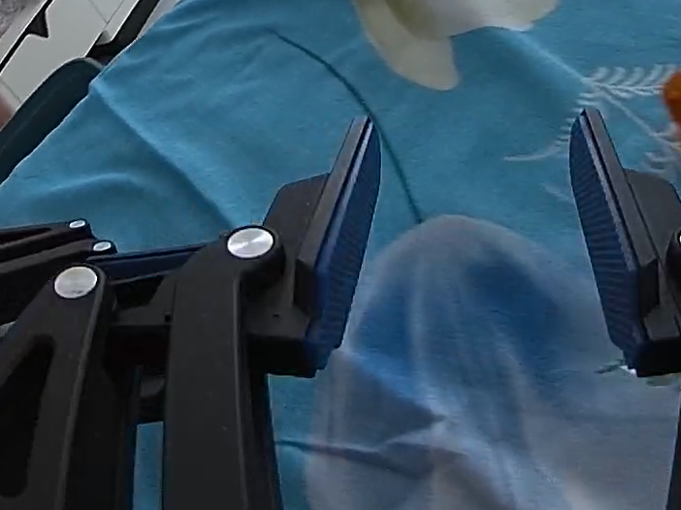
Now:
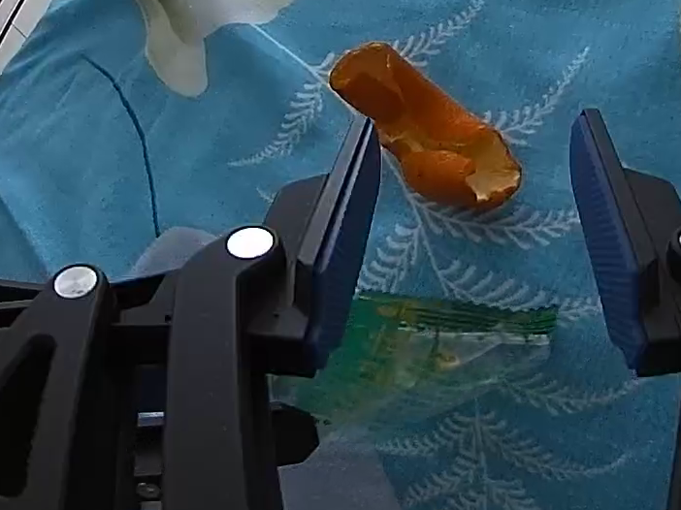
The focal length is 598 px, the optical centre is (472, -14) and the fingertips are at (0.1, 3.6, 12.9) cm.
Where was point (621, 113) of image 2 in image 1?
out of view
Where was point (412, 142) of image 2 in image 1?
out of view
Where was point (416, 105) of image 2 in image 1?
out of view
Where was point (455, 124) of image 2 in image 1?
out of view
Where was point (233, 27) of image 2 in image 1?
[492, 30]
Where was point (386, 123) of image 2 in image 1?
out of view
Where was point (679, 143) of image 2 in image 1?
out of view
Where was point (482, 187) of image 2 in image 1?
out of view
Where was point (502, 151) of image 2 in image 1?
out of view
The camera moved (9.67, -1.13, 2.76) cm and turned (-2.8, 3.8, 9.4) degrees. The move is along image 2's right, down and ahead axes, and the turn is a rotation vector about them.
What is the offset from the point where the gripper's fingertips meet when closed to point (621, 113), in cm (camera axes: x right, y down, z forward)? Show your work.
Same point in image 1: out of view, so can't triangulate
Estimated depth: about 15.8 cm
Right of the camera: about 4.1 cm
Down from the camera: about 3.5 cm
Offset = (right, down, depth) - fingertips = (4.1, 3.5, 15.8) - (0.1, 3.6, 12.9) = (4.0, -0.1, 2.9) cm
Between the fingers? no
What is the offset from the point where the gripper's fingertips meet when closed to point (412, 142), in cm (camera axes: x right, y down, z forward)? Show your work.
Same point in image 1: out of view, so can't triangulate
Estimated depth: about 16.6 cm
Right of the camera = (x - centre x) * depth / focal length = (412 - 472) * 16.6 / 598 = -1.7 cm
Down from the camera = (y - centre y) * depth / focal length = (142 - (-14)) * 16.6 / 598 = 4.3 cm
Offset = (right, down, depth) - fingertips = (-1.7, 4.3, 16.6) - (0.1, 3.6, 12.9) = (-1.8, 0.7, 3.7) cm
Between the fingers? no
